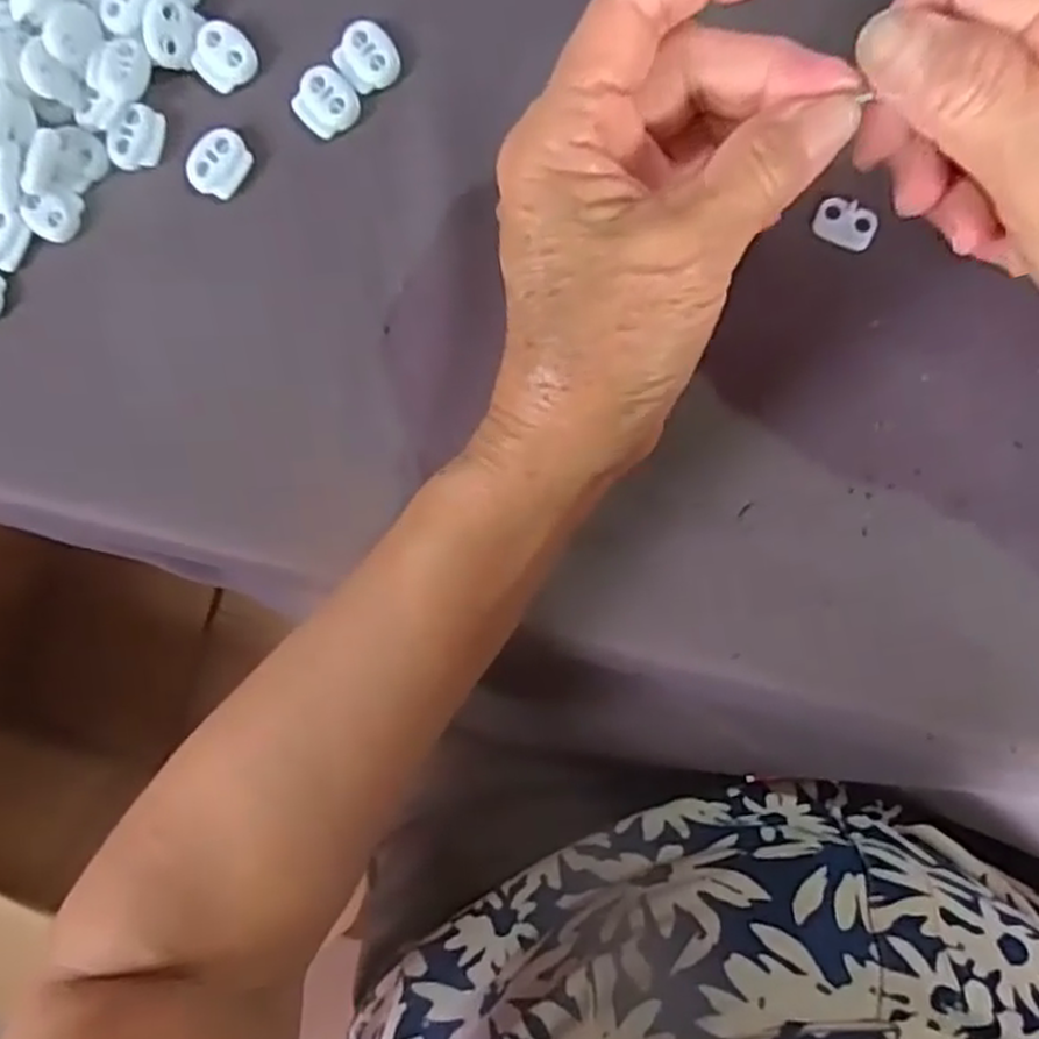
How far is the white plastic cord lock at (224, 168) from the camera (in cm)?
30.9
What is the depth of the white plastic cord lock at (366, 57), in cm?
30.2
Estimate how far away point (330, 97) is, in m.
0.30
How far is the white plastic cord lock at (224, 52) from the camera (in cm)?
30.7
